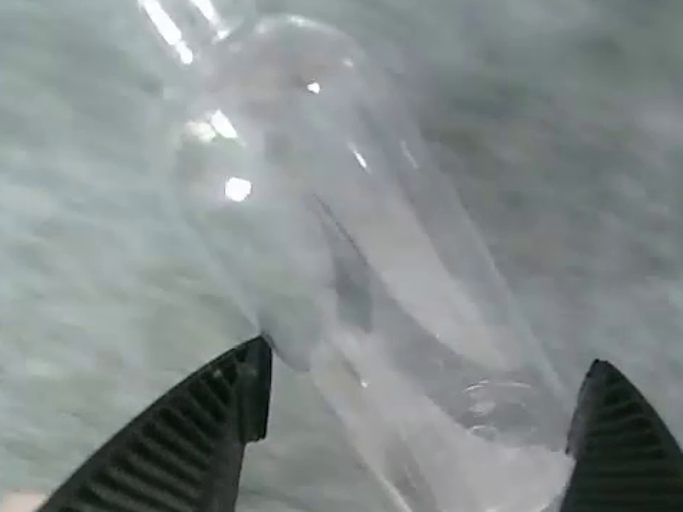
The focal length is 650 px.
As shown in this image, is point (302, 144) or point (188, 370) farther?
point (188, 370)

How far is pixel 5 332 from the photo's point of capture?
0.150 metres

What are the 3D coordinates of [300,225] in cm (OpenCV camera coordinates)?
(-0.8, -0.6, 12.9)

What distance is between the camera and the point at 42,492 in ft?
0.569

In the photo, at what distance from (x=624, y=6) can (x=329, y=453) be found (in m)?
0.119

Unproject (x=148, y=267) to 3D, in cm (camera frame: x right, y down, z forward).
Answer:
(-4.2, 0.3, 14.1)

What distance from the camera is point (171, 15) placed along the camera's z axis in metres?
0.113

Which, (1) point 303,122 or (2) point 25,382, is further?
(2) point 25,382

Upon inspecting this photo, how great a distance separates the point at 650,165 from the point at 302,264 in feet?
0.230

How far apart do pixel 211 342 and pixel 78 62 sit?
0.217 ft

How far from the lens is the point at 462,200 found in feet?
0.425

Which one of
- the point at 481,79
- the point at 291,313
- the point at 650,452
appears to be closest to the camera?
the point at 650,452

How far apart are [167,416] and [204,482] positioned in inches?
0.61

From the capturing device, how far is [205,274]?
141 millimetres

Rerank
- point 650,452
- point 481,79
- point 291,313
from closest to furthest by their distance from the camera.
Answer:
point 650,452, point 481,79, point 291,313

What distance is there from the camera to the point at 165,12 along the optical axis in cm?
11.3

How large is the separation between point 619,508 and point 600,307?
0.203 ft

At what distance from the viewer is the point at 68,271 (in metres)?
0.141

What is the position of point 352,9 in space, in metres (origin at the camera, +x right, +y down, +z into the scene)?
(0.002, -0.043, 0.113)

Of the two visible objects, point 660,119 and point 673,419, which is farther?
point 673,419

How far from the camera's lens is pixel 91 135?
124 mm

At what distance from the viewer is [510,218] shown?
0.131 meters
